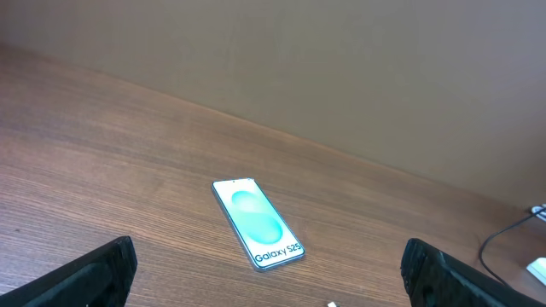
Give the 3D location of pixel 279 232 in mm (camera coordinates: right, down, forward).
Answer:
(7, 99, 350)

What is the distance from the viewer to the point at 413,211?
51.9 centimetres

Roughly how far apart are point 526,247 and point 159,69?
2.728 feet

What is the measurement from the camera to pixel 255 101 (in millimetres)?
604

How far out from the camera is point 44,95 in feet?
1.43

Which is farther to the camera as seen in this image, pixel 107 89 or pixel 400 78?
pixel 400 78

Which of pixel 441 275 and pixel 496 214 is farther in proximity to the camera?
pixel 496 214

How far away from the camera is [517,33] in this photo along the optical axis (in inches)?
20.65

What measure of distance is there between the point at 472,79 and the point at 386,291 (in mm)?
487

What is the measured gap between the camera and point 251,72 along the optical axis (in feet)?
1.88

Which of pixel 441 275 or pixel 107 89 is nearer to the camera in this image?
pixel 441 275

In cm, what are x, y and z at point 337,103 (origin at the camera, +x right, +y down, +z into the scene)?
(13.9, -11.0, 60.2)

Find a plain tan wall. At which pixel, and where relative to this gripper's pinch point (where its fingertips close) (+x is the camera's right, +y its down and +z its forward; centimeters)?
(358, 59), offset (17.3, -22.5, 46.0)

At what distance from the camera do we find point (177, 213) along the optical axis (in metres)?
0.32

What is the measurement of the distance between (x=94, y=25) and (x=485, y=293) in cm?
68.0

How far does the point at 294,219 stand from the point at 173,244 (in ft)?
0.54

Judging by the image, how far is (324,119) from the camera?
622mm

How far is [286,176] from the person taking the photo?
1.555 ft
